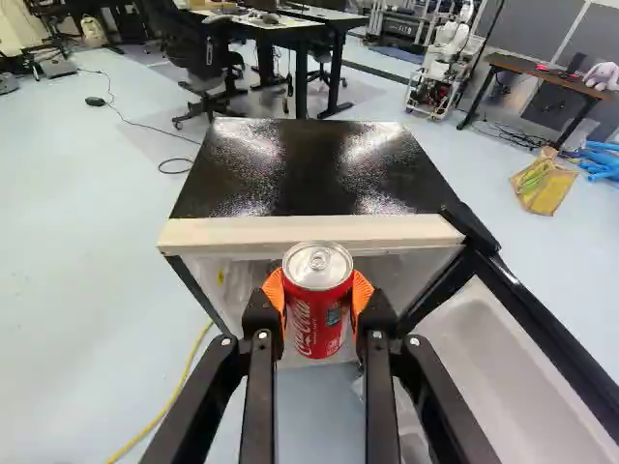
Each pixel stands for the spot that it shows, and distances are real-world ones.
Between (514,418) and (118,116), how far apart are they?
3205mm

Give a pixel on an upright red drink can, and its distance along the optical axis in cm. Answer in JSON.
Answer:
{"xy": [318, 314], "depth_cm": 17.4}

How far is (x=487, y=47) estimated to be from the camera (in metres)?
2.399

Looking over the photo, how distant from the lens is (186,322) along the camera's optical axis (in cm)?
100.1

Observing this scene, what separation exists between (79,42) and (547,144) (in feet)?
23.759

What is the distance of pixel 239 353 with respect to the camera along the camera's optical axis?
4.79 inches

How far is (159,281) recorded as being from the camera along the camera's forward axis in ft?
3.653

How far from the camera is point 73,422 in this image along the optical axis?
747 millimetres

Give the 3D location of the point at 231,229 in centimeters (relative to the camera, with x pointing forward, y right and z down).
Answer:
(32.3, -12.3, -1.8)

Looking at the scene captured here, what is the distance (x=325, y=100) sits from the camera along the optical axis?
276.0 centimetres

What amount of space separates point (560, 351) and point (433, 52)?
9.911ft

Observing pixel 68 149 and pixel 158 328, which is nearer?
pixel 158 328

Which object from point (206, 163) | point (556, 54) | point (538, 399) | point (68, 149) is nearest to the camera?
point (538, 399)

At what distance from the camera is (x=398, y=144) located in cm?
51.9

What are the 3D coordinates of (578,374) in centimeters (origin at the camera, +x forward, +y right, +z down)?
(24.6, 28.9, 14.8)

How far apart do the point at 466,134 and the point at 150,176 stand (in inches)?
117.42

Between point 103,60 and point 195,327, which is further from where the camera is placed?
point 103,60

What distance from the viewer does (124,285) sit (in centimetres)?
108.7
